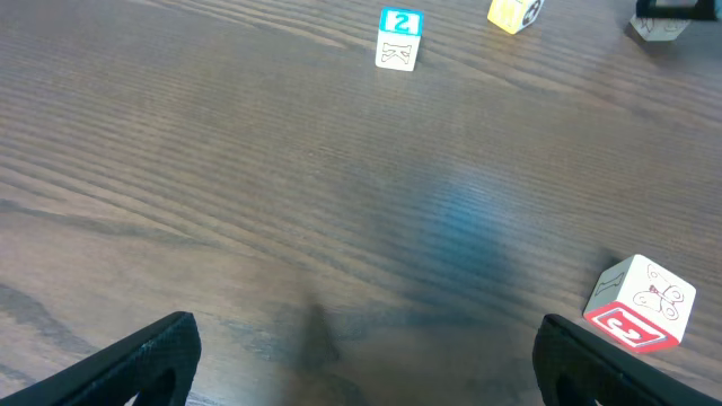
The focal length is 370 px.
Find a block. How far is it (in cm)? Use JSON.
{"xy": [637, 309], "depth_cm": 16.2}
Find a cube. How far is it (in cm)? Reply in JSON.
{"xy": [656, 28], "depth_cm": 31.0}
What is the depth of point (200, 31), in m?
0.286
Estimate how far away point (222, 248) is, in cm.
19.7
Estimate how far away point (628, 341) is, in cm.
17.8
